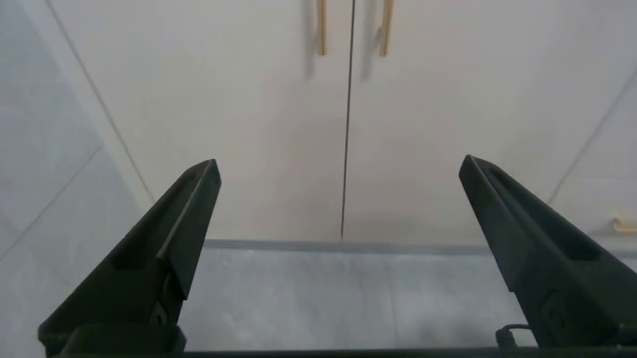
### What distance separates the spot at pixel (457,27) from the double cabinet doors at (351,109), in centimetres?
18.6 cm.

### Say the depth of the double cabinet doors at (351,109). Give it in centimetres.
53.2 cm.

### So how much further back is the spot at pixel (362,100) than the spot at pixel (457,27), then, in centimetres?
8.4 cm.

### I want to know how far the spot at pixel (362,100) is from the spot at pixel (32,217). Give it in centimetres.
51.4 cm.

### Tell me the distance between the camera and the spot at pixel (134,97). Give it in centimetres.
53.0 cm.

### Along the viewing direction, how far away is the spot at pixel (203,303), in centimetres?
80.6 cm.

### In this picture, how far from the camera is the spot at pixel (541,168), in centimetres?
60.1 cm.

